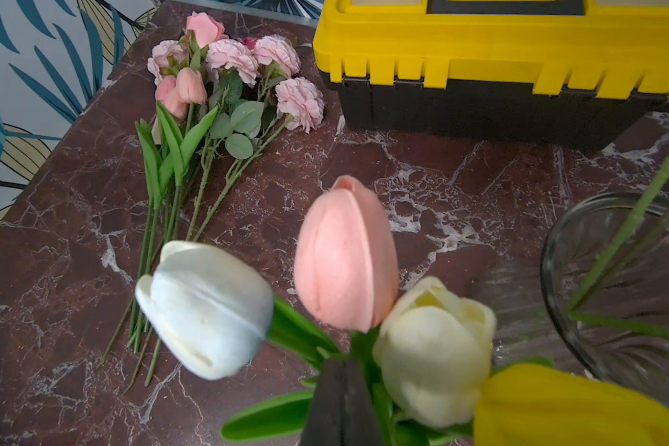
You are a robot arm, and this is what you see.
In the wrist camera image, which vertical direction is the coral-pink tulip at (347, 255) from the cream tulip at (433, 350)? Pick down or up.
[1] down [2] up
[2] up
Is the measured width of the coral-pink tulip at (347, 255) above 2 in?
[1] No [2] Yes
[1] No
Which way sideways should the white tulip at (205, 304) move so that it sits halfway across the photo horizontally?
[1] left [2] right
[2] right
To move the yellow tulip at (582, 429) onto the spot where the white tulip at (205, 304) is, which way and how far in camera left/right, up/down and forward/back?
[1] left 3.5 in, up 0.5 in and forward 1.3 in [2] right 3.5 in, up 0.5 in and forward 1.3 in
[1] left 3.5 in, up 0.5 in and forward 1.3 in
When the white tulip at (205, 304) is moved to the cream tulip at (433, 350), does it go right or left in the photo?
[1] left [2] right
[2] right
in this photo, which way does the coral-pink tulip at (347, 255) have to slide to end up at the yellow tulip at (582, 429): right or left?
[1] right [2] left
[1] right
